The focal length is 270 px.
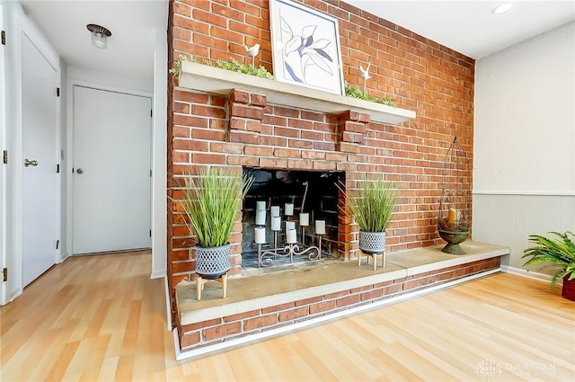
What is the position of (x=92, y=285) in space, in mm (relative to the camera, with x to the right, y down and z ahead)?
(-1525, 736, 2096)

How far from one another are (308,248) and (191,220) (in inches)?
39.9

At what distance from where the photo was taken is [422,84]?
2438mm

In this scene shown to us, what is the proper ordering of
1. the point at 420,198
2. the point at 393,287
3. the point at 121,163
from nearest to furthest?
the point at 393,287 → the point at 420,198 → the point at 121,163

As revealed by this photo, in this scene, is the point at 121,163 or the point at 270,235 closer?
the point at 270,235

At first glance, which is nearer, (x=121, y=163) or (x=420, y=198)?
(x=420, y=198)

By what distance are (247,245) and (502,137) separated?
8.55ft

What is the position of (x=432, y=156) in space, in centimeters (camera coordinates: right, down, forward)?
(135, -32, 250)

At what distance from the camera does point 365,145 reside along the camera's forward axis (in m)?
2.08

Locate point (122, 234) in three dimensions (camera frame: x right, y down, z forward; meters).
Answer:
(-1.98, 0.52, 3.22)

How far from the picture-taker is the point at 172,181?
150cm

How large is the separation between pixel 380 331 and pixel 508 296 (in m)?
1.19

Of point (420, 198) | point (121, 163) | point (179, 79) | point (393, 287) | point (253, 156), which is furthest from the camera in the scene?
point (121, 163)

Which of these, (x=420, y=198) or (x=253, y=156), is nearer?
(x=253, y=156)

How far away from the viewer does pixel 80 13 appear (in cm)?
204

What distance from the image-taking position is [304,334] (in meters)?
1.42

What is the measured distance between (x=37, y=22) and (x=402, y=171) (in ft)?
10.5

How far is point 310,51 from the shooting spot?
5.86 feet

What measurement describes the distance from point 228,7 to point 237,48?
23 centimetres

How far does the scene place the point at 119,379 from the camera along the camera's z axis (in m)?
1.06

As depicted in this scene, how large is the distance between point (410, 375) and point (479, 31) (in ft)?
8.80

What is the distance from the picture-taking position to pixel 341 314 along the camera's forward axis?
165 centimetres

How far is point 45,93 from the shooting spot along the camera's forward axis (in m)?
2.36
